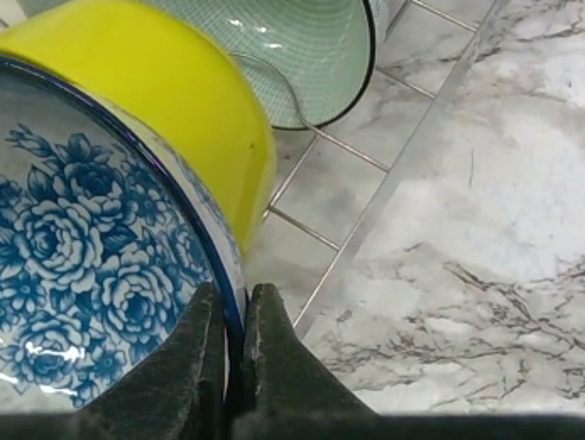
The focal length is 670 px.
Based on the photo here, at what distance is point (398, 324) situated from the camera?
286mm

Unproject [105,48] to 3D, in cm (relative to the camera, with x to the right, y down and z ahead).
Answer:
(-5.1, -4.7, 18.0)

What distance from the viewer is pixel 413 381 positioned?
10.87 inches

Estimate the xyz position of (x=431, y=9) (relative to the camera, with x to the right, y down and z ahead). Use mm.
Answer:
(72, -109, 343)

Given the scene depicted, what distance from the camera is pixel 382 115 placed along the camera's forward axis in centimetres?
32.5

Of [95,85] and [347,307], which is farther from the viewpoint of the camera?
[347,307]

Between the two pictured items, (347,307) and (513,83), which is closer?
(347,307)

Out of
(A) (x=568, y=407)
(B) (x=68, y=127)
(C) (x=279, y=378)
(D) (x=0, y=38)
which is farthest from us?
(A) (x=568, y=407)

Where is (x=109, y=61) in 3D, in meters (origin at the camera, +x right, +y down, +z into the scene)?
(-0.050, -0.043, 0.177)

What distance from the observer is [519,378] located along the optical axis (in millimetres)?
274

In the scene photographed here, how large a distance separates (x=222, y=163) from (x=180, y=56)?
0.033m

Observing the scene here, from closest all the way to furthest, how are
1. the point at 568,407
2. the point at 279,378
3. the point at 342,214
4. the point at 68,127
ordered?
the point at 279,378 < the point at 68,127 < the point at 568,407 < the point at 342,214

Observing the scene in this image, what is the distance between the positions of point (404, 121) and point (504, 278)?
3.49 inches

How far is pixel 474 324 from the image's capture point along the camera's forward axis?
28.4cm

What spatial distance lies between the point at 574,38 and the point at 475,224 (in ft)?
0.379

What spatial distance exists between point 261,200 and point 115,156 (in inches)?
2.53

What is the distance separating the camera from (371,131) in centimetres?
32.2

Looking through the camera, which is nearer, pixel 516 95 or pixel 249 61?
pixel 249 61

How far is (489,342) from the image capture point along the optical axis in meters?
0.280

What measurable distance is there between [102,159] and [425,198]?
179 millimetres

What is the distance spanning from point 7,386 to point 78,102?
0.098 meters

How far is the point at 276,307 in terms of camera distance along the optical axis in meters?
0.128

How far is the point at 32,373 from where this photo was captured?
0.186 metres
